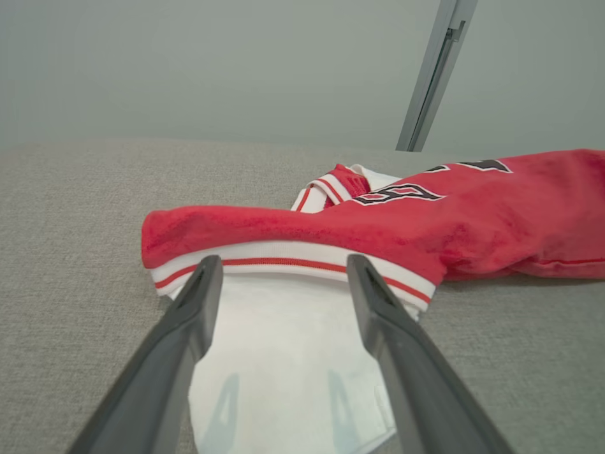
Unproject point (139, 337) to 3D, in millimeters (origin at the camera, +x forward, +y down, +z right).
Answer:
(157, 58, -85)

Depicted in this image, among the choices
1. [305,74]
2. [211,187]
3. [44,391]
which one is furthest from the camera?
[305,74]

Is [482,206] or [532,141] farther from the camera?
[532,141]

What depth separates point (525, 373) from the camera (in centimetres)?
16.2

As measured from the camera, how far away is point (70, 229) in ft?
0.721

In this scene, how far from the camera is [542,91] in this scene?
0.665 metres

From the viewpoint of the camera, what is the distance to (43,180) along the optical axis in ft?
0.911

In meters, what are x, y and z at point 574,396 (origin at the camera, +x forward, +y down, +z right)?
(0.154, 0.087, 0.139)

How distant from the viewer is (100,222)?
9.02 inches

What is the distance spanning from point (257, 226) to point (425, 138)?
652 mm

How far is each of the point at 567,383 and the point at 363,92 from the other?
23.02 inches

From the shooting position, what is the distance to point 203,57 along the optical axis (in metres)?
0.564

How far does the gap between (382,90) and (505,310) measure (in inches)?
21.36

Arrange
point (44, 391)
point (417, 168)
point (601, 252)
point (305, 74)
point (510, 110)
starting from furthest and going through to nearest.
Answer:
point (510, 110) > point (305, 74) > point (417, 168) > point (601, 252) > point (44, 391)

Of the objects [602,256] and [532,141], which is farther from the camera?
[532,141]

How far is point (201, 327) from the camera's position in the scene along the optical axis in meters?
0.078

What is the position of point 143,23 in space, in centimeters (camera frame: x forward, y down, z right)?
(52.4, -34.3, -26.7)

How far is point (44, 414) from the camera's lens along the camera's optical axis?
4.94 inches

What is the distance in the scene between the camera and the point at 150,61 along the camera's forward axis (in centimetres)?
55.7

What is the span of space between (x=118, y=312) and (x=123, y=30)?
0.559 metres

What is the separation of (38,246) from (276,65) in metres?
0.510

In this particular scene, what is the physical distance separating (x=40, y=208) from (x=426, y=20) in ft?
2.121

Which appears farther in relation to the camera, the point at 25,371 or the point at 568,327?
the point at 568,327
